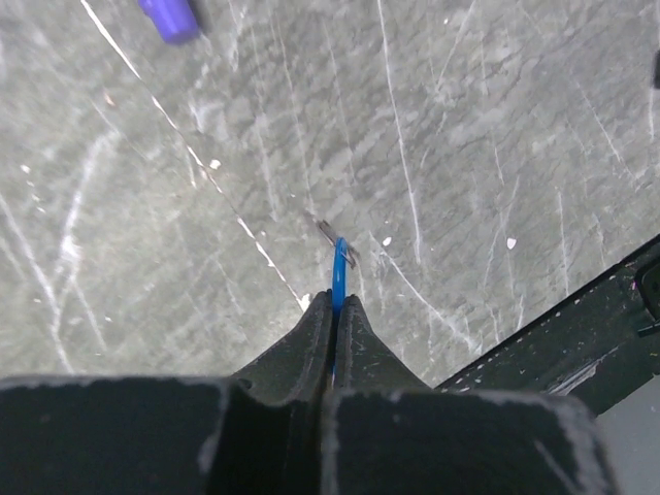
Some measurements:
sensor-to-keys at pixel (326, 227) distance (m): 0.348
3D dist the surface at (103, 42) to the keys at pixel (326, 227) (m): 0.199
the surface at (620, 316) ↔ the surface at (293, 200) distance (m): 0.311
